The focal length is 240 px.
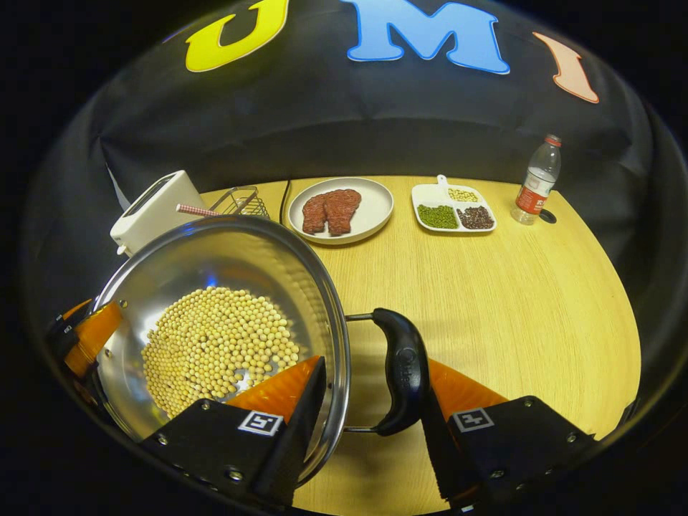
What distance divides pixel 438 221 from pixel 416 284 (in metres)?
0.154

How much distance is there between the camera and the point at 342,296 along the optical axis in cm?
32.6

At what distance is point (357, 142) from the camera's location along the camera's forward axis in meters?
0.467

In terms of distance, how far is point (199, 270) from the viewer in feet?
0.654

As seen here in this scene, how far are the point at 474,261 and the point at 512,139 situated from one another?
37.9cm

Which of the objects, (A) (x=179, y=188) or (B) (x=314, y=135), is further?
(B) (x=314, y=135)

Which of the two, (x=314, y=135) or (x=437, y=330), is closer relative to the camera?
(x=437, y=330)

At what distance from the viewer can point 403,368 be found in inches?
3.60

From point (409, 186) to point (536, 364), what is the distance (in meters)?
0.477

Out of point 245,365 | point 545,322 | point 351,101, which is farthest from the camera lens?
point 351,101

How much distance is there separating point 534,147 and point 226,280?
689 millimetres

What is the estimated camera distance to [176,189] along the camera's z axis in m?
0.365

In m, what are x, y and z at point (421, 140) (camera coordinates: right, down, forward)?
(0.168, -0.305, 0.437)

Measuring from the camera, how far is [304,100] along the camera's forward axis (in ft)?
1.252

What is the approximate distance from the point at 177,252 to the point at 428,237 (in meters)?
0.372

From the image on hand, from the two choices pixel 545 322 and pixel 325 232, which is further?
pixel 325 232

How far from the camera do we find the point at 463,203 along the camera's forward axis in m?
0.411

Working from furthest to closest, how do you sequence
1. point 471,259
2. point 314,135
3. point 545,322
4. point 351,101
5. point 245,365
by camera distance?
point 314,135
point 351,101
point 471,259
point 545,322
point 245,365

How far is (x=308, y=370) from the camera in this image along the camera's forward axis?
0.356 feet

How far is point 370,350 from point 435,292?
129mm

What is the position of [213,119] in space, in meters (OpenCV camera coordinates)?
(-0.342, -0.398, 0.406)

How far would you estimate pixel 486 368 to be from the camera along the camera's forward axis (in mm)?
211

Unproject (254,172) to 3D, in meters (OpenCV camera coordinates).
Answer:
(-0.249, -0.264, 0.554)
